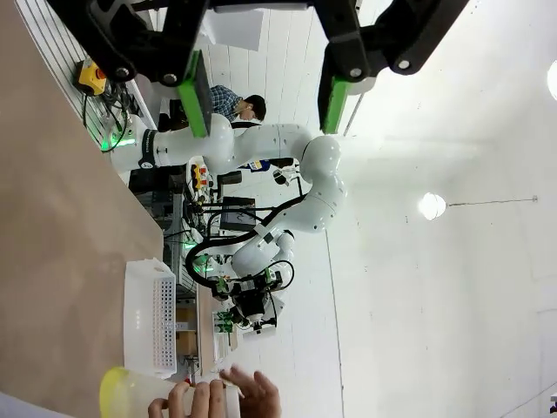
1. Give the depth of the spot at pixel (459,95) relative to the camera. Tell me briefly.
The depth is 2.70 m.
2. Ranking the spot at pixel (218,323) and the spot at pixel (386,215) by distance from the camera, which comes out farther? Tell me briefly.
Probably the spot at pixel (386,215).
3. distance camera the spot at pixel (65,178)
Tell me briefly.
It's roughly 0.44 m from the lens.
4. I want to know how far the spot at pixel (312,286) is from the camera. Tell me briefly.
Approximately 4.32 m.
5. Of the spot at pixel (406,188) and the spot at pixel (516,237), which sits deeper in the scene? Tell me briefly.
The spot at pixel (406,188) is further away.
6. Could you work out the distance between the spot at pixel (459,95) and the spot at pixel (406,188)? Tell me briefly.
Best guess: 2.24 m.
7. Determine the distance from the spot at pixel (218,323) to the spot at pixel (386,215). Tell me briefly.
Close to 3.34 m.
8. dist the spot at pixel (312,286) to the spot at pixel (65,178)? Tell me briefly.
Just about 4.16 m.
